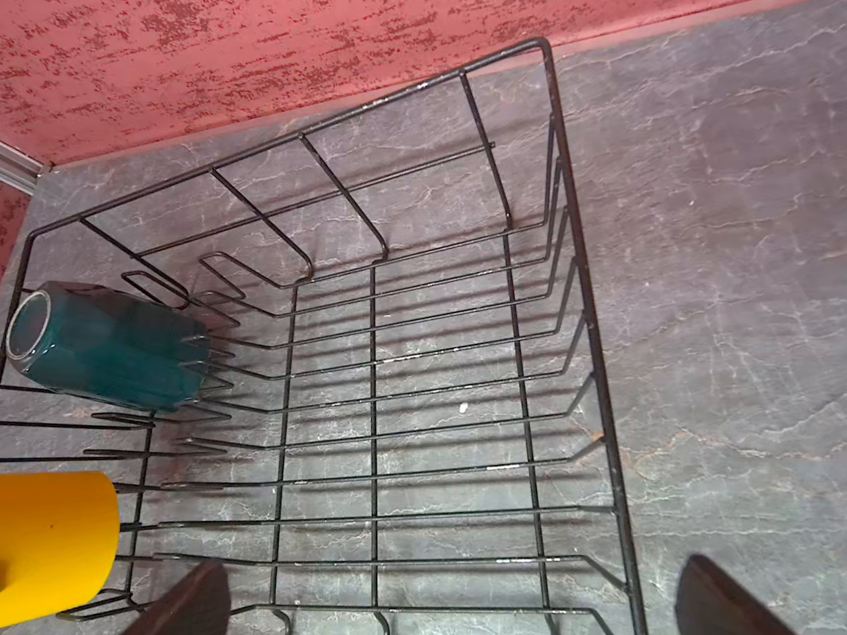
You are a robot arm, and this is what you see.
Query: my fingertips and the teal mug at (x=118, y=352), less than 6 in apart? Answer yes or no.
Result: No
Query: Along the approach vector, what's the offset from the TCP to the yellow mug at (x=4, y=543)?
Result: Roughly 4.4 in
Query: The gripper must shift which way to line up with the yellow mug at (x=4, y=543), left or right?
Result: Left
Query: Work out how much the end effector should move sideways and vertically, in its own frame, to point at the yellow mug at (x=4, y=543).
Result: Left 9.7 in, then down 4.9 in
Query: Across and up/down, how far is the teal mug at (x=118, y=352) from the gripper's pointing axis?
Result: Left 9.5 in, then down 3.0 in
